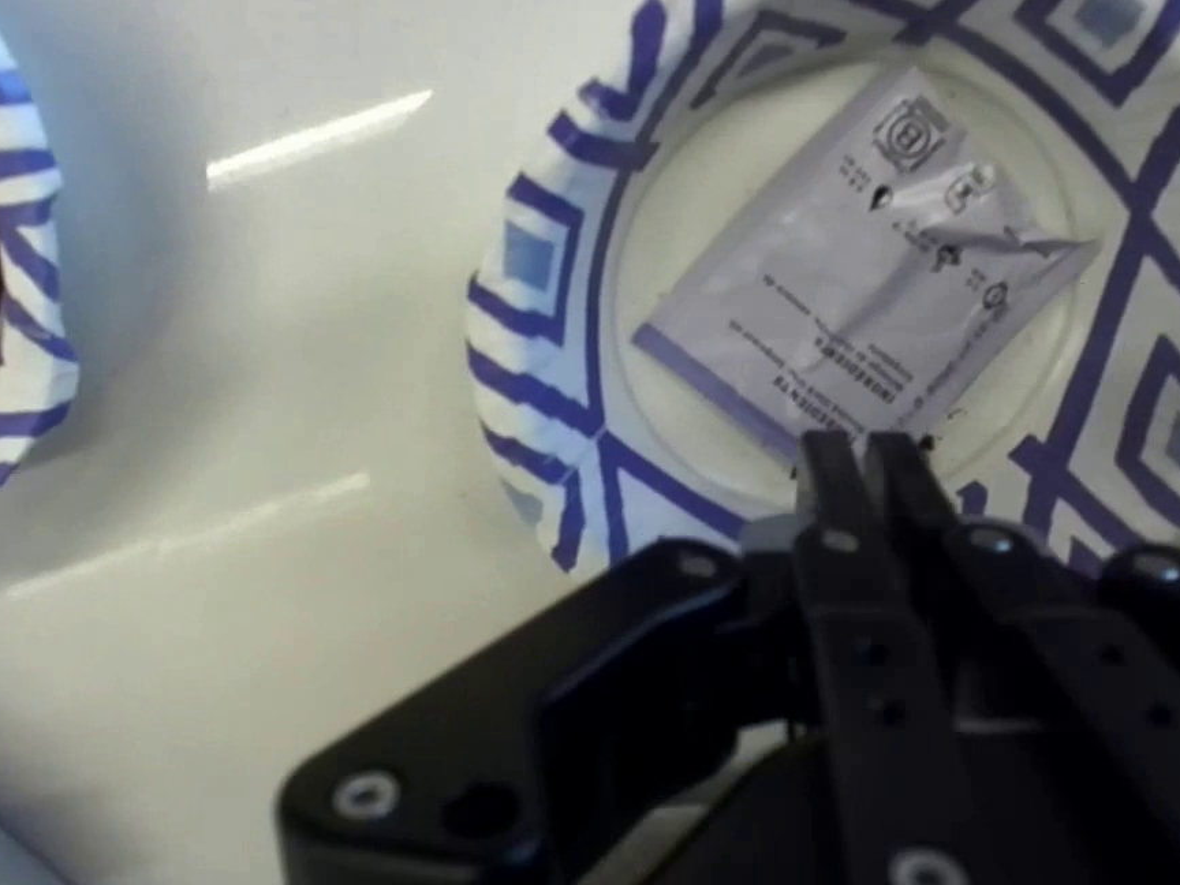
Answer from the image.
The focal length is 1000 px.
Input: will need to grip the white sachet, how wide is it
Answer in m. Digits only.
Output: 0.073
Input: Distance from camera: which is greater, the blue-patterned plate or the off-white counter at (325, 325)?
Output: off-white counter
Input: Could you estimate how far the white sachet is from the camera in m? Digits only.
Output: 0.201
